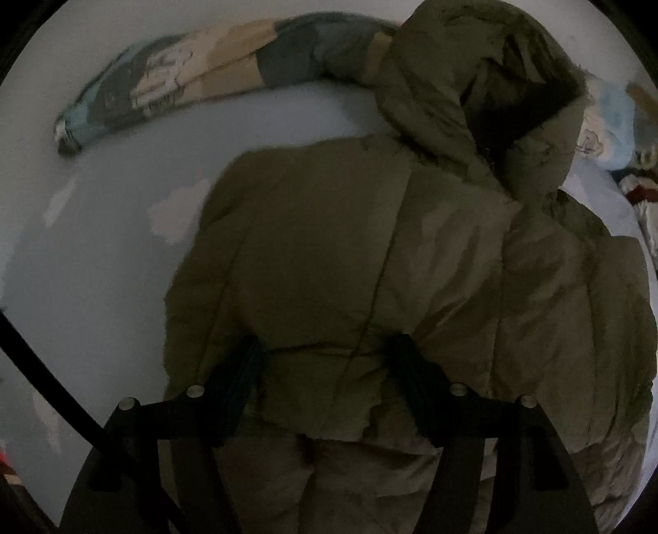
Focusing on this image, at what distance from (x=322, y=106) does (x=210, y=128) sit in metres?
0.174

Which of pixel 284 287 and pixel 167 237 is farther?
pixel 167 237

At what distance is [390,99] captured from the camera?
8.14 inches

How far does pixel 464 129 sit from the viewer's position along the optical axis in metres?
0.202

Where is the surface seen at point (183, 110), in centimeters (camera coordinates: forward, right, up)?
(35.4, -28.0, 31.9)

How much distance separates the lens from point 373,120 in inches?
11.88

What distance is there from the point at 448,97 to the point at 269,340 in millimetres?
258

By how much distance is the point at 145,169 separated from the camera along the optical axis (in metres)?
0.278

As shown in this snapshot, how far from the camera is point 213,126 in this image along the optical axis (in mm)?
312

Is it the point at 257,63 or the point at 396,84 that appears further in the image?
the point at 257,63

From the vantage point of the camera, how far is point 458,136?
204mm

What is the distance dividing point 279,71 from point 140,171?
28.0 centimetres

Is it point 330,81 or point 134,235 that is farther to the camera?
point 330,81

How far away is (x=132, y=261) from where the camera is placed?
0.691ft

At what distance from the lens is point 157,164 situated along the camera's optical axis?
0.281m

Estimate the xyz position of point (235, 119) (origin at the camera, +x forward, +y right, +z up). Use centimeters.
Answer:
(31.6, -14.1, 23.8)

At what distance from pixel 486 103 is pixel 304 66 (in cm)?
30.3

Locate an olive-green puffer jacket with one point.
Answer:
(370, 255)
